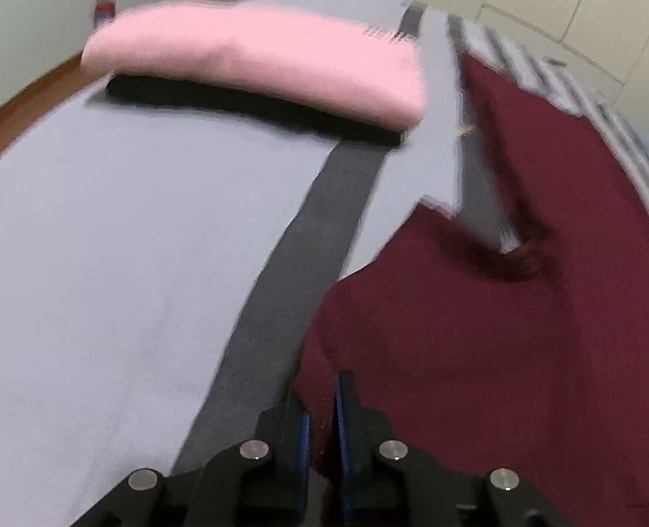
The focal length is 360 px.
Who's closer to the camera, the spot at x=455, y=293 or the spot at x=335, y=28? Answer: The spot at x=455, y=293.
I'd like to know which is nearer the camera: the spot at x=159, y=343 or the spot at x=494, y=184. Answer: The spot at x=159, y=343.
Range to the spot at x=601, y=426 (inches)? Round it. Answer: 6 inches.
